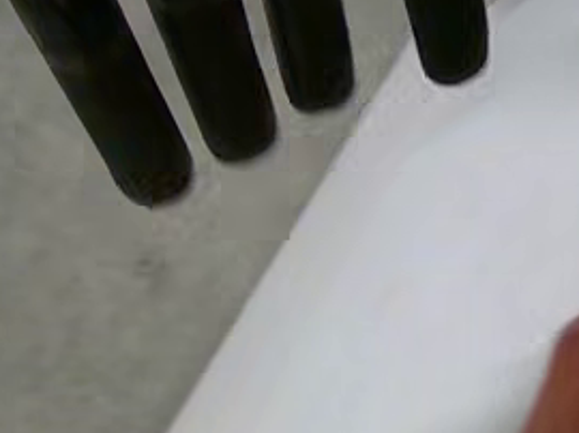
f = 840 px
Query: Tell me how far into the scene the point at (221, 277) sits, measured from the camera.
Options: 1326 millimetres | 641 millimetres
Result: 641 millimetres
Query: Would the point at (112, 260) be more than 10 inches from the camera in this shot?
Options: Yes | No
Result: Yes
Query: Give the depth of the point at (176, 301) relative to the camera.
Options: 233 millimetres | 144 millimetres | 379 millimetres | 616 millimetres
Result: 616 millimetres
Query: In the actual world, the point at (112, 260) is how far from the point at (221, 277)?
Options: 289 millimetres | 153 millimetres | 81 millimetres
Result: 81 millimetres
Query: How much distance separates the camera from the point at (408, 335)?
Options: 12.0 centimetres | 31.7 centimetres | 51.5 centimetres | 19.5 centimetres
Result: 31.7 centimetres
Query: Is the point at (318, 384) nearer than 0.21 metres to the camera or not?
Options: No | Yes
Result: No
